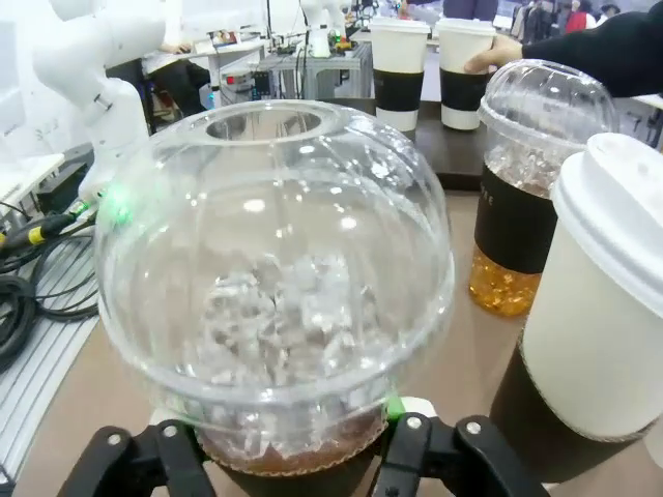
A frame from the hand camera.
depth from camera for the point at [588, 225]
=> Approximately 3.1 in.
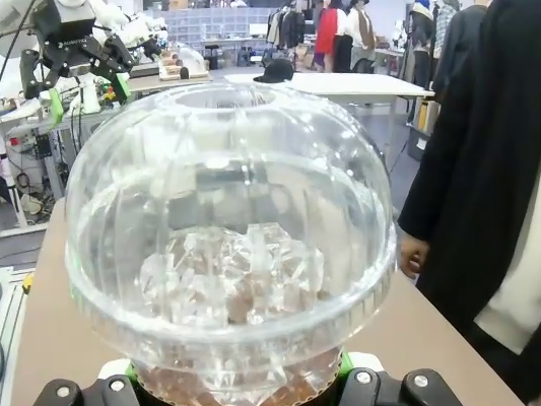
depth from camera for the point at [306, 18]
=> Approximately 203.6 in.
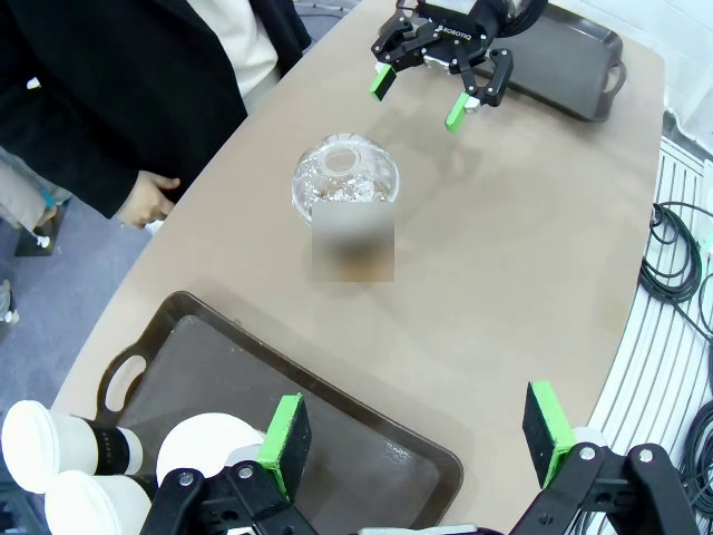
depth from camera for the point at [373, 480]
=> Approximately 15.0 in.
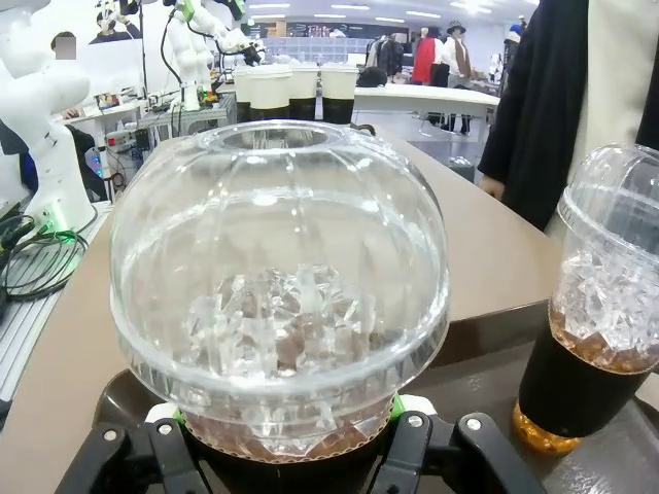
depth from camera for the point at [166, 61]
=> Approximately 84.6 in.
